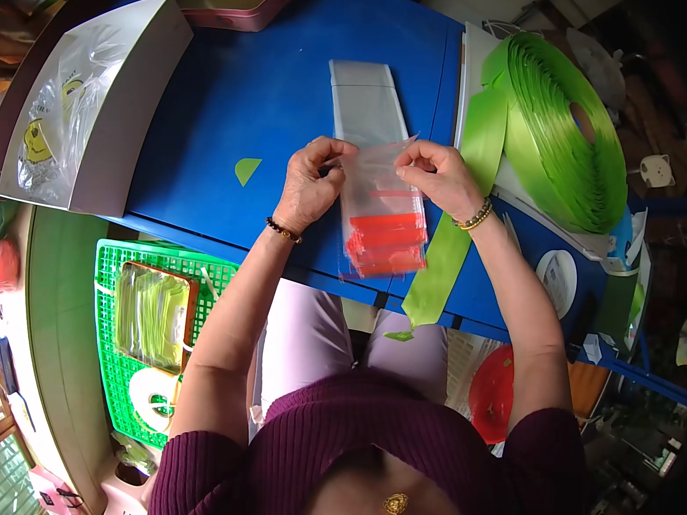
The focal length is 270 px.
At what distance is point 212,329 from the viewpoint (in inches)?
10.19

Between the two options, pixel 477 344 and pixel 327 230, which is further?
pixel 477 344

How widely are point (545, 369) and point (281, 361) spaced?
41.3 centimetres

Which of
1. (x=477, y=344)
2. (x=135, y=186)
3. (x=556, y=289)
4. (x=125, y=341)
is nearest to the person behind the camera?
(x=135, y=186)

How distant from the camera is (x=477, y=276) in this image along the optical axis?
0.38m

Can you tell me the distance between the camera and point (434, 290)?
1.218 ft

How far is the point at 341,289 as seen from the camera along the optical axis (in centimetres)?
35.3

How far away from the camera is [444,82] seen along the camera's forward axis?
35.8cm

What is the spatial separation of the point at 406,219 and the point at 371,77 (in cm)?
22.1

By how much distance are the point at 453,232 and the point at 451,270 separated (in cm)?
5.4

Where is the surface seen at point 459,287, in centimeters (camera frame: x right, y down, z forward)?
(17.5, 4.3, 37.6)

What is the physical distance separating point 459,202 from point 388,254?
12.2cm

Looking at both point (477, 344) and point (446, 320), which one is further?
point (477, 344)

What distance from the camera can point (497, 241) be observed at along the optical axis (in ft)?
0.85

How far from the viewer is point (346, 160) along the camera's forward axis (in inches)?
13.25

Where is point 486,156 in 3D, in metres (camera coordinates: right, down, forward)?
(0.201, -0.139, 0.317)

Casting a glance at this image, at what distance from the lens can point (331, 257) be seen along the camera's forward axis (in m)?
0.35

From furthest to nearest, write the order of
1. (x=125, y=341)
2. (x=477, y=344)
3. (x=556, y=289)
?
(x=477, y=344) > (x=125, y=341) > (x=556, y=289)

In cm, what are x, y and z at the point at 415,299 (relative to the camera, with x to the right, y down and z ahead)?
(10.2, 5.8, 36.8)

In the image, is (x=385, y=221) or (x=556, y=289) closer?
(x=385, y=221)

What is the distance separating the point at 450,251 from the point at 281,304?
11.38 inches

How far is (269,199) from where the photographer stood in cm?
33.7

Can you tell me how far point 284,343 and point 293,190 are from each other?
282 millimetres
